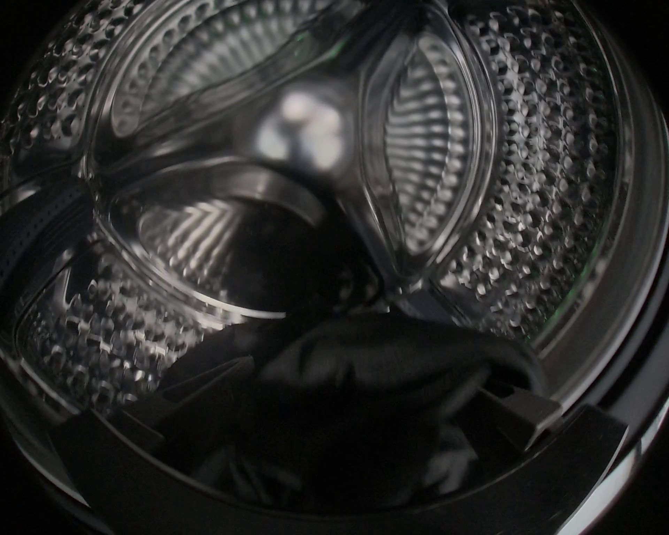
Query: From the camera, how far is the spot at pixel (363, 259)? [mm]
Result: about 238 millimeters
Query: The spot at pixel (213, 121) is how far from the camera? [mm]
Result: about 104 millimeters
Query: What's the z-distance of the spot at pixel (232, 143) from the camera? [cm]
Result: about 11.8 centimeters
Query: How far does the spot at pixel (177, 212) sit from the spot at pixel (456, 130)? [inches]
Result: about 13.2 inches
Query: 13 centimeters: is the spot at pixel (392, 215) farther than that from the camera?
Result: yes
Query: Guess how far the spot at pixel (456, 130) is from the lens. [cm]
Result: about 16.2 centimeters
